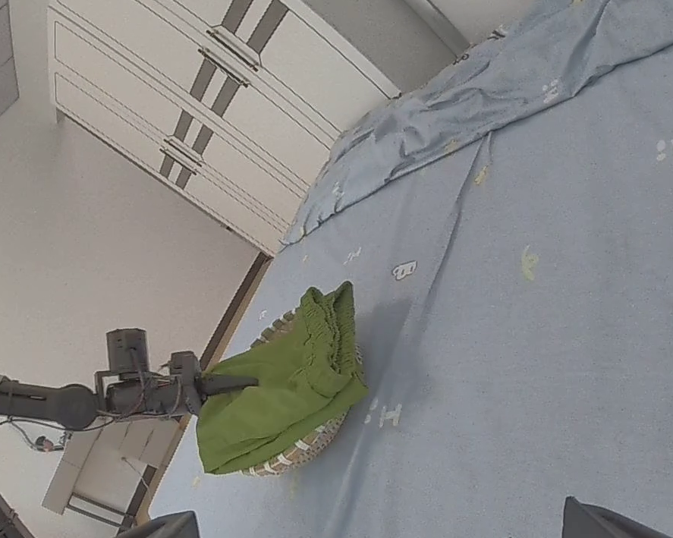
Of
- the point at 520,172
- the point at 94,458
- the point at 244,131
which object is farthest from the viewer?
the point at 94,458

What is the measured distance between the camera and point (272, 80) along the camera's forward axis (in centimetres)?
148.7

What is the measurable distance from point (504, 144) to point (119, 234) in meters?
3.543

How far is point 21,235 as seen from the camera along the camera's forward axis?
2.965 meters

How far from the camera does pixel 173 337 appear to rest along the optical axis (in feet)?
11.130

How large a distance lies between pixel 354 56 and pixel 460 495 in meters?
1.336

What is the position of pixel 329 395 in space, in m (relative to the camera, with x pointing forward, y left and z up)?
(0.418, 0.009, -0.138)

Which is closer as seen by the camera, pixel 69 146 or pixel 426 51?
pixel 426 51

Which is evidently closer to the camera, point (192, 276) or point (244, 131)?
point (244, 131)

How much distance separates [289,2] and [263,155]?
2.616 feet

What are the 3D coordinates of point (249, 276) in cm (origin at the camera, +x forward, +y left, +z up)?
(381.3, 84.9, -6.6)

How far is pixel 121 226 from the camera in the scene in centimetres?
337.8

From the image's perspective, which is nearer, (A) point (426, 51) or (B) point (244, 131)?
(A) point (426, 51)

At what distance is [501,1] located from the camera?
4.313 feet

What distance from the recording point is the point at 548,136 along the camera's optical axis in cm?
50.7

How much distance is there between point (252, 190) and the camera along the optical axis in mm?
2173

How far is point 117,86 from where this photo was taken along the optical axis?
72.07 inches

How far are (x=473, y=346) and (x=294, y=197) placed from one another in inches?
69.91

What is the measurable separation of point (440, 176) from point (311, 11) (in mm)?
862

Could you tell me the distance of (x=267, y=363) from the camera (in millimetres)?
551

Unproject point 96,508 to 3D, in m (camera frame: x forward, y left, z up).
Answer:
(2.720, 2.111, -1.955)

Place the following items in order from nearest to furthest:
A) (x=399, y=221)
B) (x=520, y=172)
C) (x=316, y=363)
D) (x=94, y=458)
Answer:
(x=316, y=363) → (x=520, y=172) → (x=399, y=221) → (x=94, y=458)

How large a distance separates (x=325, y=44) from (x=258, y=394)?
1.231 metres
